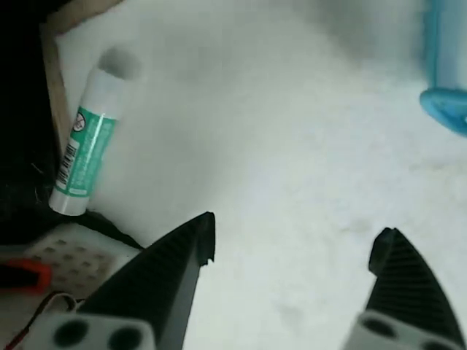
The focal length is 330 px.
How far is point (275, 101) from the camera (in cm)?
19.6
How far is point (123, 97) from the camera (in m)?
0.176
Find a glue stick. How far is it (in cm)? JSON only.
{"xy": [103, 100], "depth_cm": 16.2}
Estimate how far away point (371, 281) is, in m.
0.244
